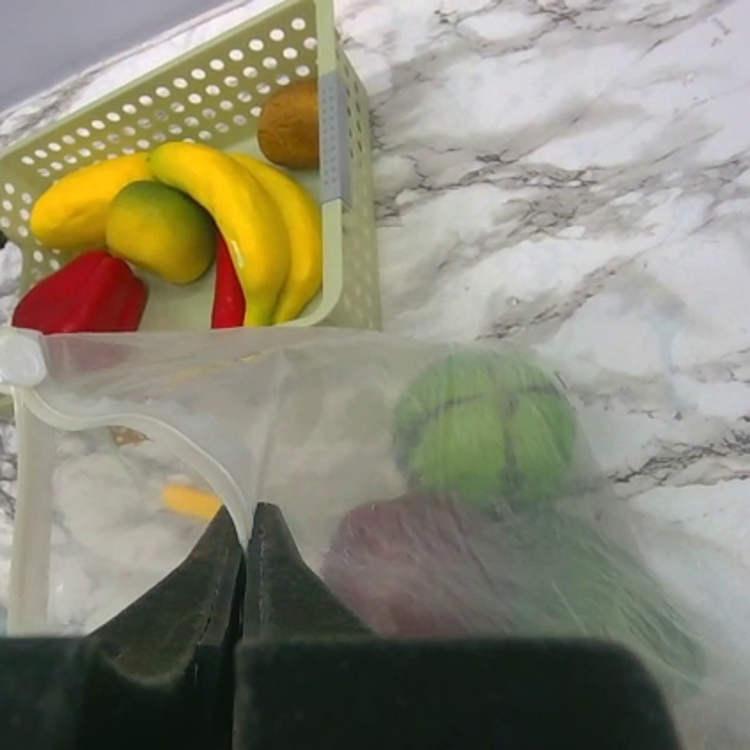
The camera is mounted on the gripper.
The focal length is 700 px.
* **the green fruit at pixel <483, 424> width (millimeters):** 90
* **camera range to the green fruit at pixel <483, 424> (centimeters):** 32.8
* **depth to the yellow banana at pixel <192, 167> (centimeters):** 42.9
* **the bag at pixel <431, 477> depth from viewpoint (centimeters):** 32.7
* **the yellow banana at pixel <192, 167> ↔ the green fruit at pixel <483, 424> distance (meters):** 0.241
